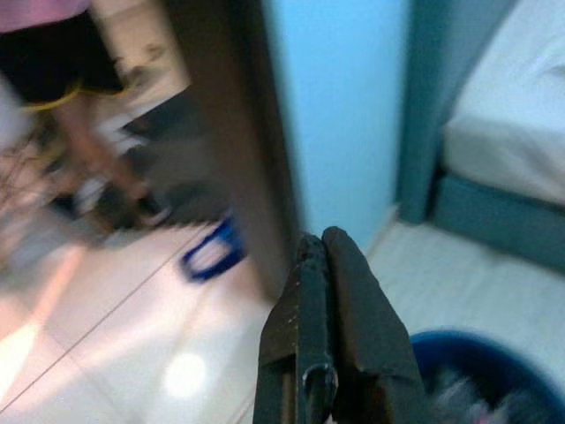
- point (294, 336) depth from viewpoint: 66 millimeters
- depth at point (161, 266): 1109 millimeters
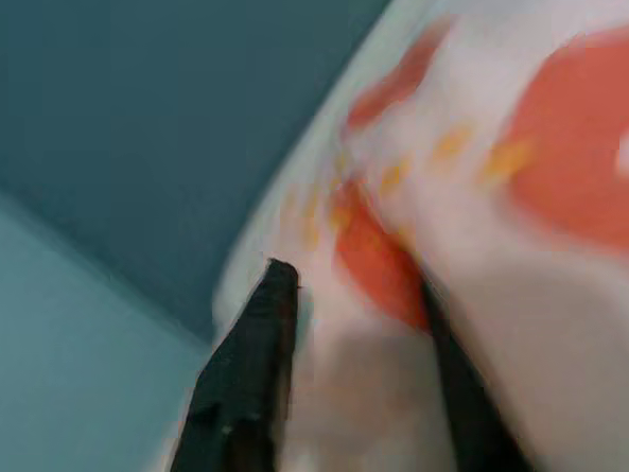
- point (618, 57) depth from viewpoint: 75 millimeters
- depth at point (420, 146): 98 millimeters
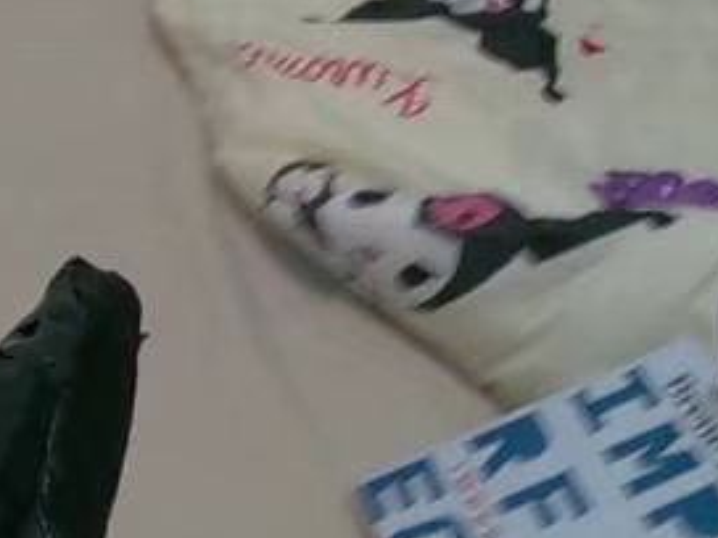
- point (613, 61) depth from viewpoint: 855 millimeters
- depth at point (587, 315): 591 millimeters
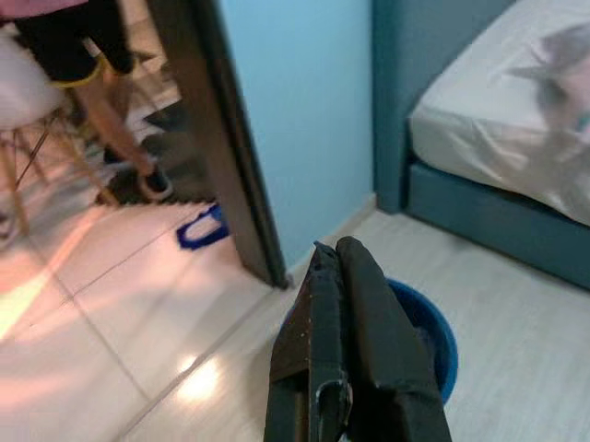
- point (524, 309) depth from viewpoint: 931 millimeters
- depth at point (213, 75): 651 millimeters
